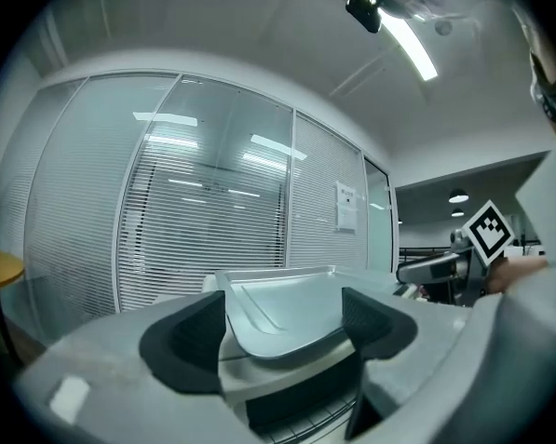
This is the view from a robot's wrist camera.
Can you tell me whether the spot at pixel x=306, y=289 or the spot at pixel x=400, y=195 is closer to the camera?
Answer: The spot at pixel x=306, y=289
How long would a straight line from the spot at pixel x=268, y=261 to the spot at pixel x=400, y=195 be in mm?
Answer: 4137 mm
The spot at pixel x=347, y=320 closer than 200 mm to the lens? (Y/N)
Answer: Y
